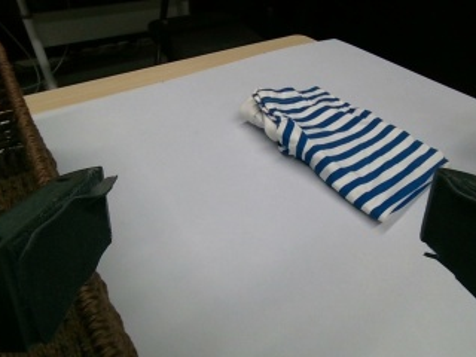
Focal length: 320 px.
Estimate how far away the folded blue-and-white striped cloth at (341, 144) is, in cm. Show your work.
Physical span: about 21.5 cm
Edges: (256, 91), (418, 192)
Span in pixels = sqrt((418 - 256)^2 + (192 - 91)^2) = 191 px
Depth = focal length * physical span / span in pixels = 320 * 21.5 / 191 = 36.0 cm
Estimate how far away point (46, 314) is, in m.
0.064
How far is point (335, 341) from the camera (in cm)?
22.8
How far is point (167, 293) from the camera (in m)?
0.247
